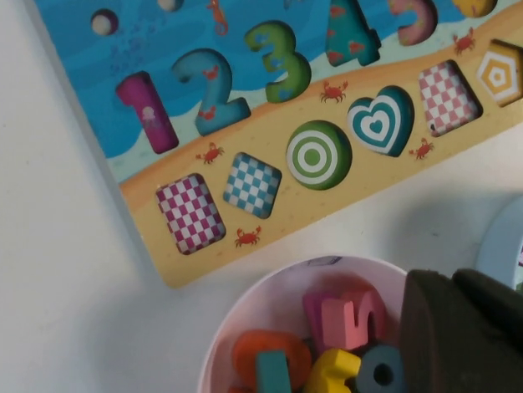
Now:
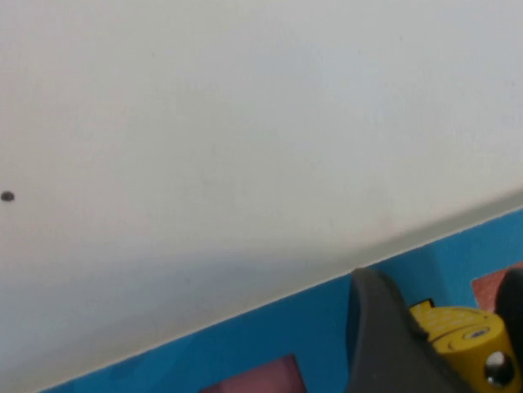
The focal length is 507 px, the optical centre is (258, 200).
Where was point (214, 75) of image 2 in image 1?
out of view
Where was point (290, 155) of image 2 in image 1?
out of view
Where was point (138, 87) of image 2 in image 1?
out of view
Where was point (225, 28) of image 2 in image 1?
out of view
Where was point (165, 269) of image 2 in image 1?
out of view
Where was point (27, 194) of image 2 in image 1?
out of view
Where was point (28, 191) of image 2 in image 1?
out of view
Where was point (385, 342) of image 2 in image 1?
on the gripper
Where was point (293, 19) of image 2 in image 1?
out of view
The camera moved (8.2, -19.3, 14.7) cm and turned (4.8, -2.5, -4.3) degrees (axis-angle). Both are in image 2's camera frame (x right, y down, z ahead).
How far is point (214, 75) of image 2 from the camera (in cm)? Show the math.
In image 1: out of view, so can't triangulate
Estimated depth ~ 15.5 cm
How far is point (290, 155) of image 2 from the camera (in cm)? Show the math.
In image 1: out of view, so can't triangulate
Estimated depth ~ 15.5 cm
